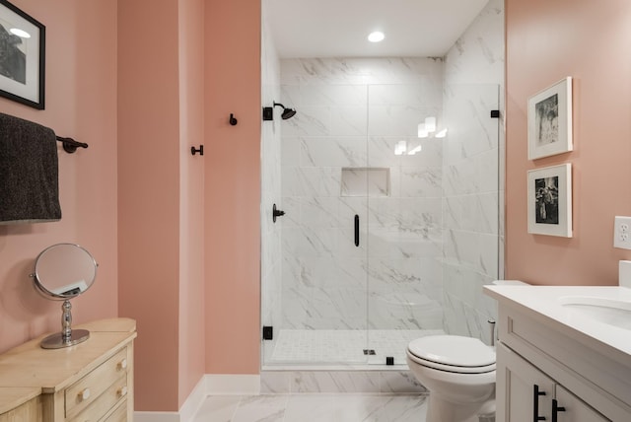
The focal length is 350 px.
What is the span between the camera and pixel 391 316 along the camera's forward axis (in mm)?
2721

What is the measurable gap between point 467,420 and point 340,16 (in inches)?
102

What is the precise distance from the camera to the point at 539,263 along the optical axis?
178 centimetres

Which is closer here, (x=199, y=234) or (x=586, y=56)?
(x=586, y=56)

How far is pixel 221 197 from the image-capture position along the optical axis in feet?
7.22

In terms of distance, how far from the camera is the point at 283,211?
2785 millimetres

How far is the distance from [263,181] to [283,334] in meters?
1.24

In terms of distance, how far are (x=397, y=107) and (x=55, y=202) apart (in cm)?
229

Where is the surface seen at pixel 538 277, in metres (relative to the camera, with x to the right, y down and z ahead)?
(1.16, 0.34, 1.79)

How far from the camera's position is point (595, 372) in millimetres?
781

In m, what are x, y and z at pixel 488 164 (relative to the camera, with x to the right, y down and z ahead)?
(1.13, -0.31, 2.26)

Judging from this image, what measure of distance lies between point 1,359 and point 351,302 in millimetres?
2157

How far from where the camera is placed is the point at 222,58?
2.20m

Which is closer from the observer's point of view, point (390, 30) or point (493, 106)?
point (493, 106)

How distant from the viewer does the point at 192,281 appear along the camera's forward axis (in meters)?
1.99

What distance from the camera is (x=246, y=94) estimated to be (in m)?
2.21

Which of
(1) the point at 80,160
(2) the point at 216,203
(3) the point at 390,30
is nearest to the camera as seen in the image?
(1) the point at 80,160

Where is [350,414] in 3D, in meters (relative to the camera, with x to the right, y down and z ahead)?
(0.20, 1.15, 1.96)

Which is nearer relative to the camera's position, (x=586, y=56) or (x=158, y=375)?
(x=586, y=56)

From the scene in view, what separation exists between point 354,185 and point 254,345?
1411 mm

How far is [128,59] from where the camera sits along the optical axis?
70.4 inches

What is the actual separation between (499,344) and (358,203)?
66.9 inches

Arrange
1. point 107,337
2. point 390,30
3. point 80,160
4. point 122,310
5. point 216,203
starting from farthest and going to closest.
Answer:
point 390,30 > point 216,203 > point 122,310 > point 80,160 > point 107,337
